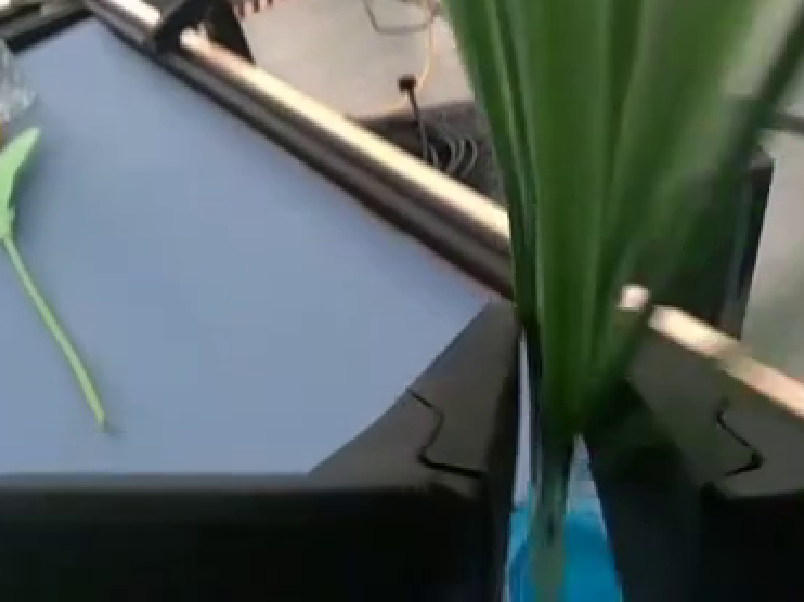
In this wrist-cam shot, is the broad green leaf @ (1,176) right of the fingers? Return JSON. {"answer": false}
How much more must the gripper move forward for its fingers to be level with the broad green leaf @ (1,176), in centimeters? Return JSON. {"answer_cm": 31.4}
